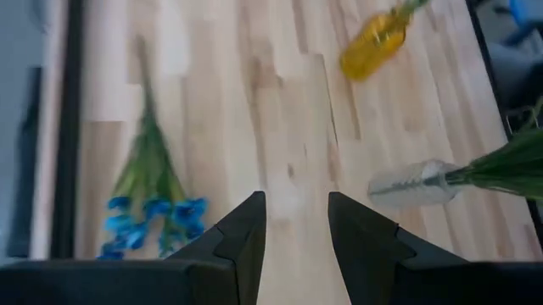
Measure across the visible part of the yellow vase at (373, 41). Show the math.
Real size ≈ 5.9 cm
Edges: (361, 31), (391, 56)
Apparent size = √((391 - 361)² + (56 - 31)²) = 39 px
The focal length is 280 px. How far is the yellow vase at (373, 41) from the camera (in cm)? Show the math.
Distance = focal length × real size / apparent size = 280 × 5.9 / 39 = 42.4 cm
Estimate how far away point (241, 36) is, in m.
0.438
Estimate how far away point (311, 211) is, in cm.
39.8
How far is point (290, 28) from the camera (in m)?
0.464
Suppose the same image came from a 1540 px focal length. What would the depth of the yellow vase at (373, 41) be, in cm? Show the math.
Distance = focal length × real size / apparent size = 1540 × 5.9 / 39 = 233.0 cm
